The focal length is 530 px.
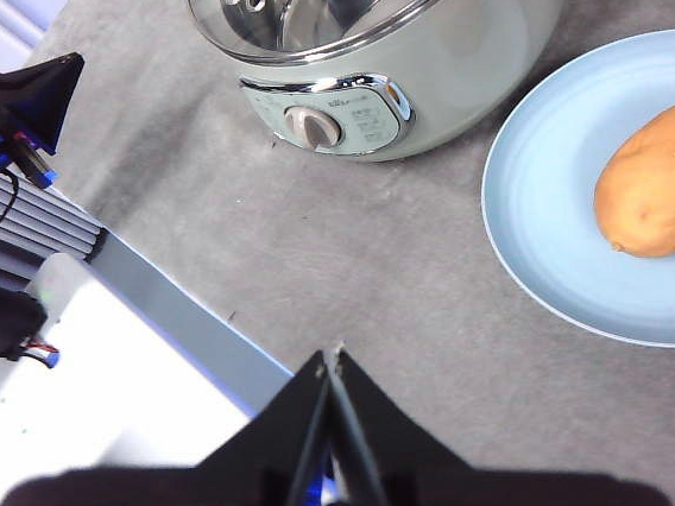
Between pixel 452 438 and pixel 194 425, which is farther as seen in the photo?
pixel 194 425

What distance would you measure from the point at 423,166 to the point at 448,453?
0.34 meters

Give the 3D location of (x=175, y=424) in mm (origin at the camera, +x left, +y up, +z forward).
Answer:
(127, -135, 419)

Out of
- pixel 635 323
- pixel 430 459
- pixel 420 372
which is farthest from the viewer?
pixel 420 372

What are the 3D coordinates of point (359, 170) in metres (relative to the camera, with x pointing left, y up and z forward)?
(-0.018, 0.067, 0.435)

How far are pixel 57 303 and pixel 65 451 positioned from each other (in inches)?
5.54

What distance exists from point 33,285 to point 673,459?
545 mm

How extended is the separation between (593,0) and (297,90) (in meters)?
0.24

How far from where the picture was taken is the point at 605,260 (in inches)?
12.91

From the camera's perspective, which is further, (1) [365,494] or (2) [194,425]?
(2) [194,425]

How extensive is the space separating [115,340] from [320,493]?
0.41 m

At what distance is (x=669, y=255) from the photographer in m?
0.31

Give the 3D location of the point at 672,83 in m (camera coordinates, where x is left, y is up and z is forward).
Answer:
(-0.213, 0.108, 0.346)

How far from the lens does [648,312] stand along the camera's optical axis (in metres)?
0.31

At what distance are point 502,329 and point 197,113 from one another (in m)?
0.37

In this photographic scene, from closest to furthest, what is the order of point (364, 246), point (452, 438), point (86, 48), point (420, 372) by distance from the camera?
1. point (452, 438)
2. point (420, 372)
3. point (364, 246)
4. point (86, 48)

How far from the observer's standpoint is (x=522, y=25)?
0.34 metres

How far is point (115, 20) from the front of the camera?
67.4cm

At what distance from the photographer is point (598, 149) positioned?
0.35m

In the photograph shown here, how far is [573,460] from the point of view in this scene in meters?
0.30

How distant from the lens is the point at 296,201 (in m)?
0.45

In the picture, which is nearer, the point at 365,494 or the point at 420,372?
the point at 365,494

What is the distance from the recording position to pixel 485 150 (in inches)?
15.51
